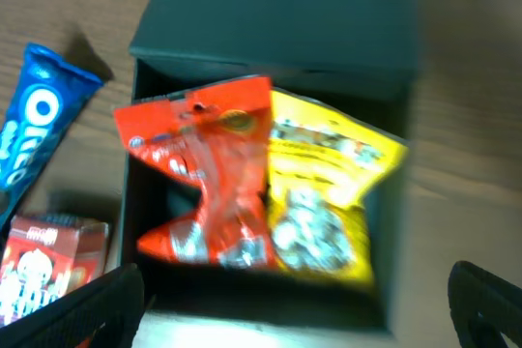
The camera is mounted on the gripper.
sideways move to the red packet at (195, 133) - Left 70 mm
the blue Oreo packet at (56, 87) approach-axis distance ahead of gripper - 192 mm
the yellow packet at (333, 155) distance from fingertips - 164 mm
